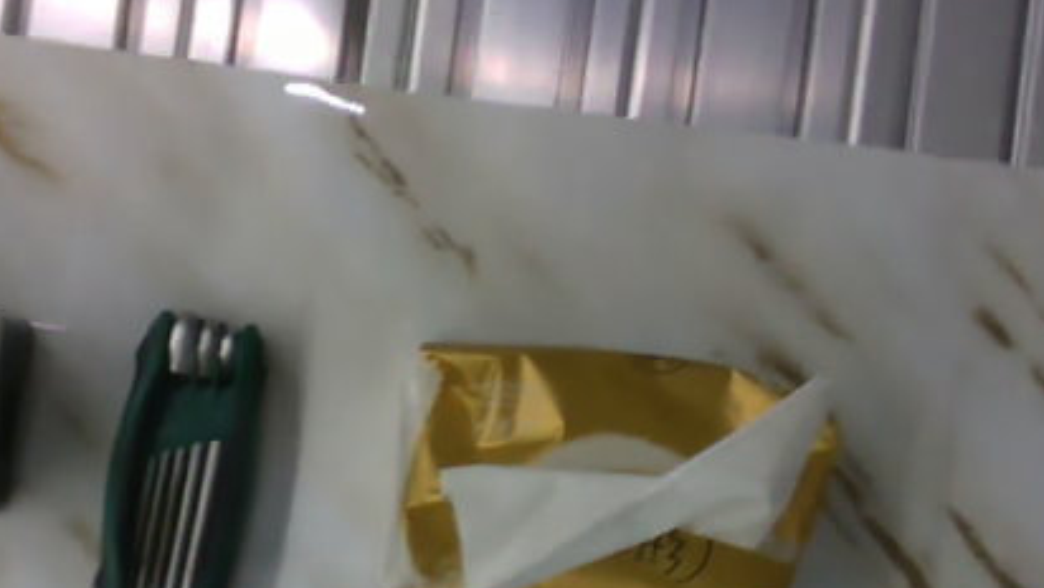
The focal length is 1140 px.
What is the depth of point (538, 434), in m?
0.35
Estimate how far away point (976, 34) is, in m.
0.41
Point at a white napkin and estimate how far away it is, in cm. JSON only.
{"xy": [546, 520], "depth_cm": 32.8}
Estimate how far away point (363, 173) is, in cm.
40.3
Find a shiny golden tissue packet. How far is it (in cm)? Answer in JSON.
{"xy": [528, 399], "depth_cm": 35.6}
